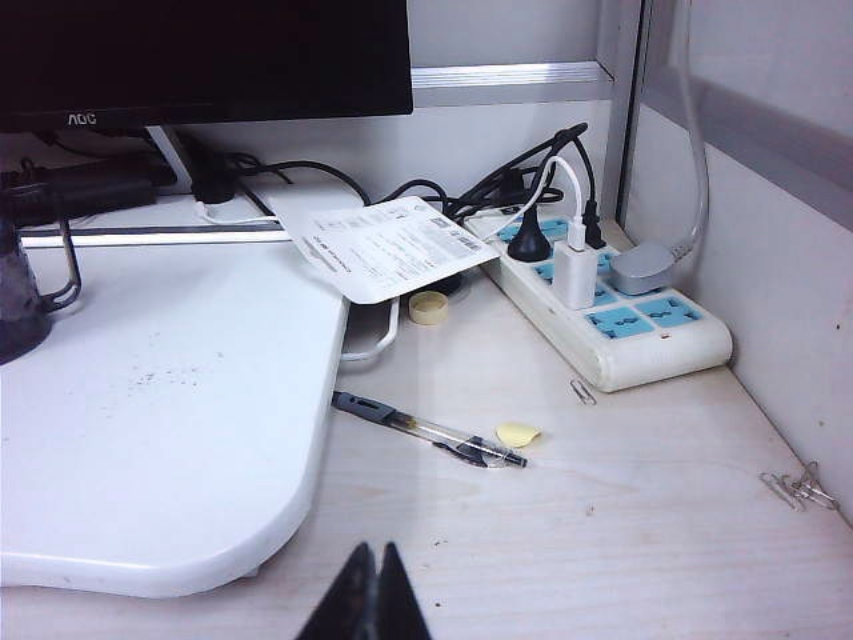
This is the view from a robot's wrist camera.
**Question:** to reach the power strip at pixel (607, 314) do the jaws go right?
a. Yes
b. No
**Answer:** a. Yes

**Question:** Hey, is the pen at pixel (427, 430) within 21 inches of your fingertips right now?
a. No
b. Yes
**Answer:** b. Yes

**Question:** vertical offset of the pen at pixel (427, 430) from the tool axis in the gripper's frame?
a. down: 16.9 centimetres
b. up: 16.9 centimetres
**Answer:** a. down: 16.9 centimetres

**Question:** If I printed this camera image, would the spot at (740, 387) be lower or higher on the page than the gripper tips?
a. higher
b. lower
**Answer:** a. higher

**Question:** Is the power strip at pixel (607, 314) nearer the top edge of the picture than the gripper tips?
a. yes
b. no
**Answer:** a. yes

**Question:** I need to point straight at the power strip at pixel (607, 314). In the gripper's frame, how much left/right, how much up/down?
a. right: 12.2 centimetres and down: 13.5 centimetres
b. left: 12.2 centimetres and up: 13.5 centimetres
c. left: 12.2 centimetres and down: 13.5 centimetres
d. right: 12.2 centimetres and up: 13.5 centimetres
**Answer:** a. right: 12.2 centimetres and down: 13.5 centimetres

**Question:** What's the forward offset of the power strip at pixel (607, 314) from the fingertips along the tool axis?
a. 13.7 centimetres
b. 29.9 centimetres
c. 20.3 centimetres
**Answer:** b. 29.9 centimetres

